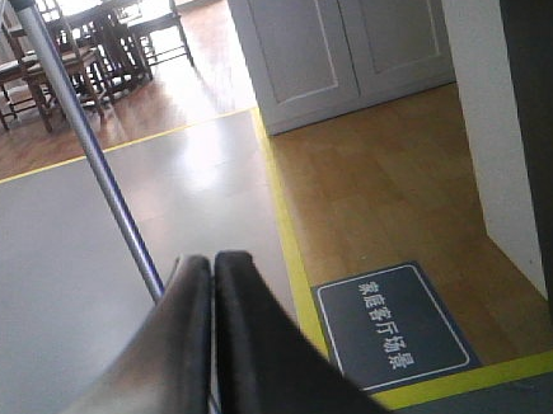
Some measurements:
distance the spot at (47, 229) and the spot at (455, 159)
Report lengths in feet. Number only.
5.7
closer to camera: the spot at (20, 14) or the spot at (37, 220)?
spot at (20, 14)
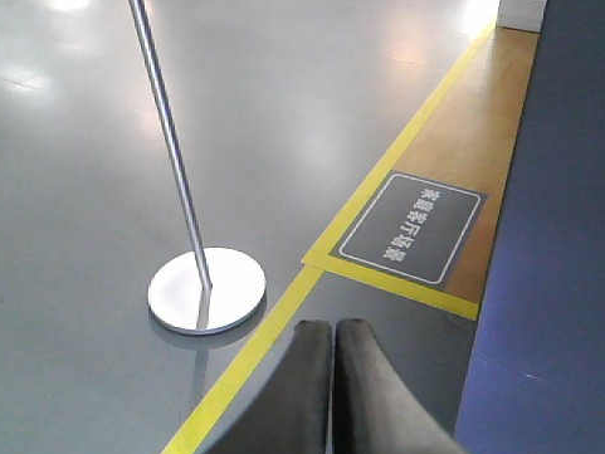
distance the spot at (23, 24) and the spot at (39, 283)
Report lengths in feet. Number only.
6.1
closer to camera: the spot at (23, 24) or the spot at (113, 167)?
spot at (113, 167)
